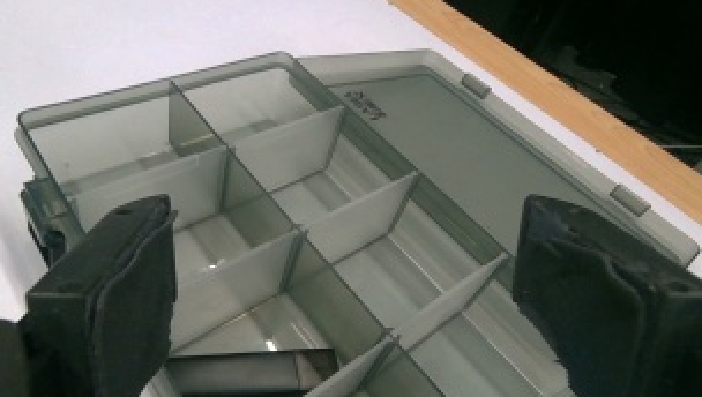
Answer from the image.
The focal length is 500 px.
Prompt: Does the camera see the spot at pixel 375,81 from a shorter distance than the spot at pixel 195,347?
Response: Nope

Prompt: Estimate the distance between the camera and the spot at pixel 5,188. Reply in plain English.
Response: From where the picture was taken, the spot at pixel 5,188 is about 8.0 in away.

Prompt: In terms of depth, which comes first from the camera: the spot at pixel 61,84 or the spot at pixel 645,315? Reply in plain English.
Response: In the depth comparison of the spot at pixel 61,84 and the spot at pixel 645,315, the closer one is the spot at pixel 645,315.

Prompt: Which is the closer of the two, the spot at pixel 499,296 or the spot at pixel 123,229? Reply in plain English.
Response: Comparing the spot at pixel 499,296 and the spot at pixel 123,229, the smaller distance from the camera belongs to the spot at pixel 123,229.

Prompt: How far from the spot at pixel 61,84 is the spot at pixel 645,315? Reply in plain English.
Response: The actual distance between the spot at pixel 645,315 and the spot at pixel 61,84 is close to 11.1 in.

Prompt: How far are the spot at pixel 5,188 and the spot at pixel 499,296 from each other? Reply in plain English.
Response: The Euclidean distance from the spot at pixel 5,188 to the spot at pixel 499,296 measures 8.5 in.

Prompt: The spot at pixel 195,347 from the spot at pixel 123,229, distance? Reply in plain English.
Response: Taking depth into account, the spot at pixel 195,347 and the spot at pixel 123,229 are 4.5 in apart.

